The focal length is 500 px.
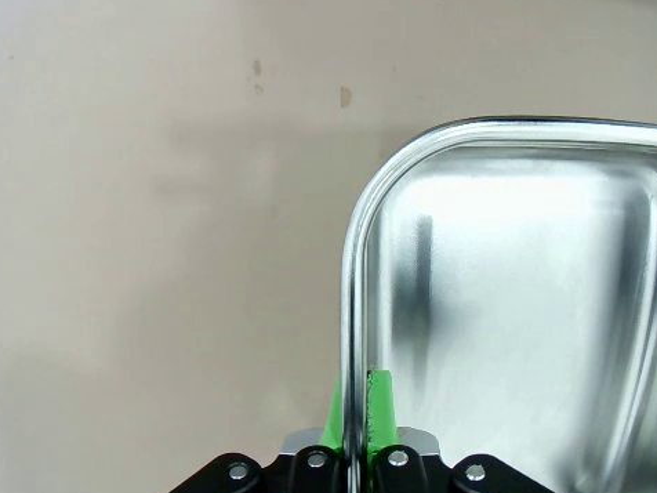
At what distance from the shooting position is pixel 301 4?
0.970 feet

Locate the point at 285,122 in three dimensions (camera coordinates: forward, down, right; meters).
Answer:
(0.306, -0.078, -0.027)

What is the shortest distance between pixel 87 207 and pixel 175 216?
0.065m

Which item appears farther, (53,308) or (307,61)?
(53,308)

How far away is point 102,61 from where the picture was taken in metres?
0.301

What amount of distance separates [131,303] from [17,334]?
10.7 centimetres

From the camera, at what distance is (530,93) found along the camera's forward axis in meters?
0.302

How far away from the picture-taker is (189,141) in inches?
12.13

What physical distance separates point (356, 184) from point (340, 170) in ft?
0.044

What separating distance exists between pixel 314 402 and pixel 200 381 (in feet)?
0.261

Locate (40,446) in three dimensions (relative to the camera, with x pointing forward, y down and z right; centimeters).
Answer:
(34.0, 16.1, -23.8)

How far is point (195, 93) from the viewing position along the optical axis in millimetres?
304

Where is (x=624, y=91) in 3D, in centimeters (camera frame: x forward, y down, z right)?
(30.0, -11.2, 20.8)

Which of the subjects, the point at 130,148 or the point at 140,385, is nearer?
the point at 130,148

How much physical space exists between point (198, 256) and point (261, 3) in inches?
6.66

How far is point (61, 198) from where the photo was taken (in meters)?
0.313

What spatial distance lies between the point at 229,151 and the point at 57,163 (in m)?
0.126

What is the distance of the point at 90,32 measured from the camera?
0.977 feet

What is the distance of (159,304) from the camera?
32.2cm

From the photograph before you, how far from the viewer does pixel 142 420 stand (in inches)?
13.16
